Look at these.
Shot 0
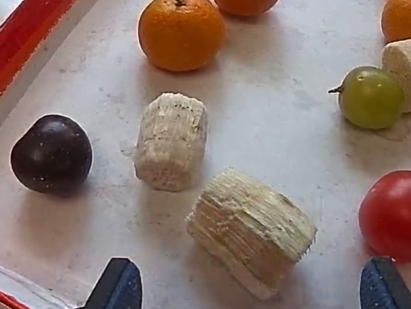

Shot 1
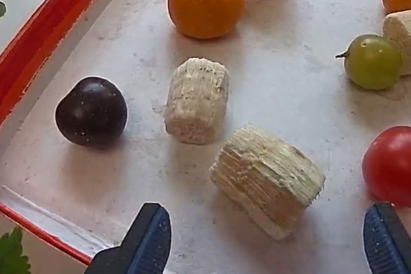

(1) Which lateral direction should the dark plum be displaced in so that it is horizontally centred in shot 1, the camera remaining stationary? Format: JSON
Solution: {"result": "right"}
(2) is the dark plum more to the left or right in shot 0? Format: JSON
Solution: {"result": "left"}
